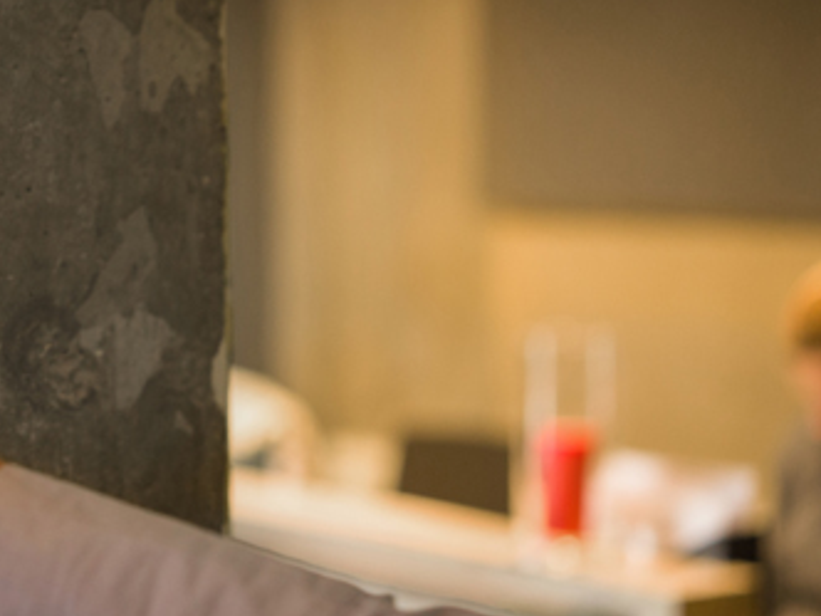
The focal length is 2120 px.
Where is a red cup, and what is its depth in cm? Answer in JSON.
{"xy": [565, 473], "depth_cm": 207.7}
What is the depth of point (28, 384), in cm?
90.2
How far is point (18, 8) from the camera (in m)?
0.884
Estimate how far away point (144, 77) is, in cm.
92.3
